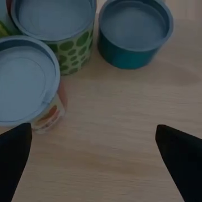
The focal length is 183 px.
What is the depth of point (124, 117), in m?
0.169
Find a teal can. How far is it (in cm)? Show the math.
Position in the image: (133, 28)
Edges: (98, 34), (170, 34)
Size in the image = 170 - 98 = 72 px
Real size ≈ 6.1 cm
Depth = focal length × real size / size in the image = 183 × 6.1 / 72 = 15.5 cm
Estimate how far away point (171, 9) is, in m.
0.204
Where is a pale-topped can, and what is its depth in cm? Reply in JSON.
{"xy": [13, 78], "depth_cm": 12.5}
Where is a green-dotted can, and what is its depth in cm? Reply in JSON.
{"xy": [63, 33], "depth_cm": 13.6}
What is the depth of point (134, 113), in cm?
16.9
